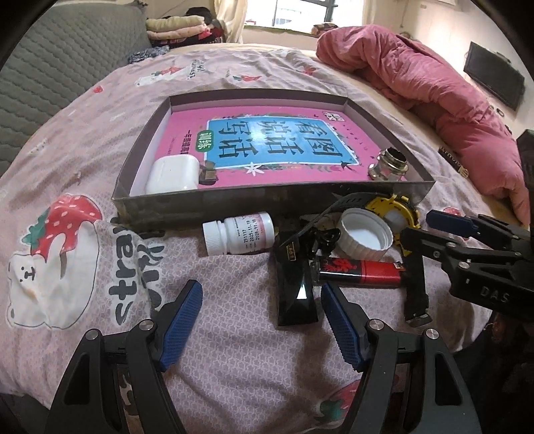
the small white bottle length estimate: 0.046 m
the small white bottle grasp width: 0.025 m
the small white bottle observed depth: 0.133 m
